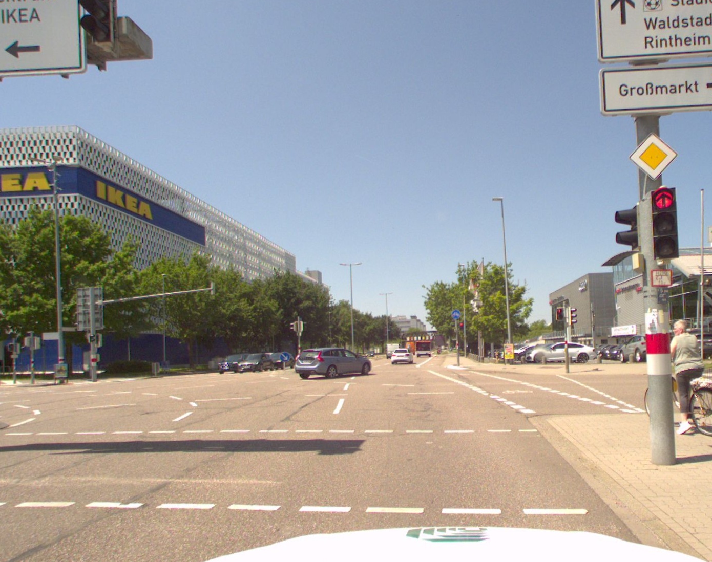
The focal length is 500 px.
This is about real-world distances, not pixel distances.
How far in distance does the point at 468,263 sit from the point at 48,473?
61.8 meters

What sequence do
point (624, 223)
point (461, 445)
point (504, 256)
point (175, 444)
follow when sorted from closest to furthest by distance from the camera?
1. point (624, 223)
2. point (461, 445)
3. point (175, 444)
4. point (504, 256)

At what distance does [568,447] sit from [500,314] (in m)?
29.3

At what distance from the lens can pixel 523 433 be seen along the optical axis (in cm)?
750

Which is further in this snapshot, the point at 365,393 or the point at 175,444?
the point at 365,393

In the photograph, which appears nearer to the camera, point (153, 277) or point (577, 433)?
point (577, 433)

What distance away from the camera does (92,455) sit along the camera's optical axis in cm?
758

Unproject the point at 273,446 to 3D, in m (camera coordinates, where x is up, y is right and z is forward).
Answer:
(-2.40, -1.16, 7.35)

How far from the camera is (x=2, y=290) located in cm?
4845

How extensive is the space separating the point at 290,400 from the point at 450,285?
177 ft

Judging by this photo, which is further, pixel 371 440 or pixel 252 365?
pixel 252 365

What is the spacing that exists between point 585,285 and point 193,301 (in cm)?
5441

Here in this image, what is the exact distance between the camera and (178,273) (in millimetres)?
57265

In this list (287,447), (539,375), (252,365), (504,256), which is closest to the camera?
(287,447)

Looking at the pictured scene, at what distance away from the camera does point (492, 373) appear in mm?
23390

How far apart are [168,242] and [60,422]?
78233 millimetres

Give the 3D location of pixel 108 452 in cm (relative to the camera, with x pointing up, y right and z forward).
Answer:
(-249, -350, 771)

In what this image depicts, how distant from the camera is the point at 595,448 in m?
6.22

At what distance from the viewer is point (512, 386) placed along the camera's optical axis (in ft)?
50.3

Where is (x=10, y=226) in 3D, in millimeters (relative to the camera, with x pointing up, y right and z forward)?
(5091, -34845, 59492)

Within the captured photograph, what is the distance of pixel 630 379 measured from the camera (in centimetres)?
1603

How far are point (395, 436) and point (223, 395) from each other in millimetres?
10088

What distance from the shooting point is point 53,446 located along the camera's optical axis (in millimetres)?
8597
